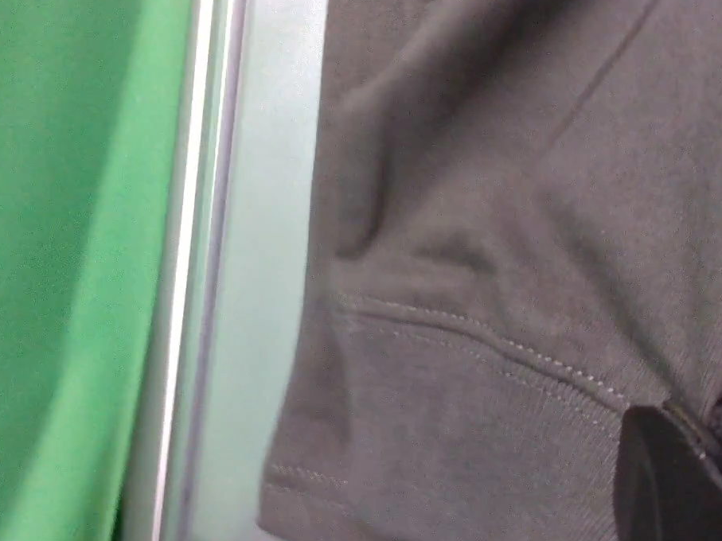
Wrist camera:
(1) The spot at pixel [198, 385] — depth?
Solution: Roughly 221 millimetres
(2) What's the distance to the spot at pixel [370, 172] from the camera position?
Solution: Roughly 176 millimetres
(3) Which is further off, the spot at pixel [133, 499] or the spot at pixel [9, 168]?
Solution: The spot at pixel [133, 499]
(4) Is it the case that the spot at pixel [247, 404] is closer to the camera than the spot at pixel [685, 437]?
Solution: Nope
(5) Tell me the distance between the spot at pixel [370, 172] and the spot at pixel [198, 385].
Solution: Roughly 90 millimetres
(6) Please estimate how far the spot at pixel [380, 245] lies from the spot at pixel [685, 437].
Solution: Roughly 92 millimetres
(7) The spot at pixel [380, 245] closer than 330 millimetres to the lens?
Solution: Yep
